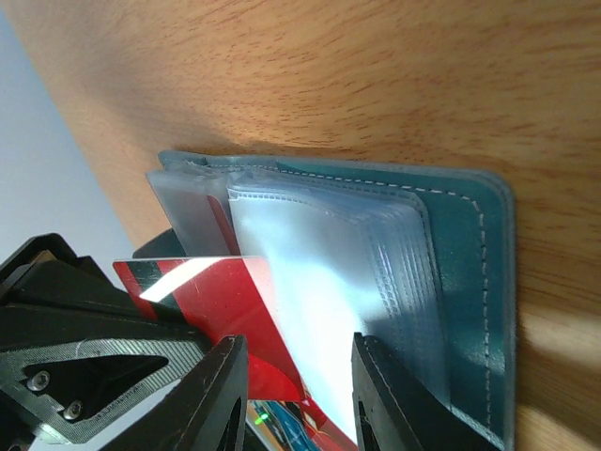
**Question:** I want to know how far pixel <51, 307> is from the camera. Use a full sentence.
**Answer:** The camera sees pixel <51, 307> at a depth of 137 mm.

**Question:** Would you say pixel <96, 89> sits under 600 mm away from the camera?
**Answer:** Yes.

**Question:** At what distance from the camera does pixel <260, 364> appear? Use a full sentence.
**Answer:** Looking through the camera, pixel <260, 364> is about 148 mm away.

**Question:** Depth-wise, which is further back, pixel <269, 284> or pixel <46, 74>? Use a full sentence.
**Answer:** Comparing pixel <269, 284> with pixel <46, 74>, the object at greater depth is pixel <46, 74>.

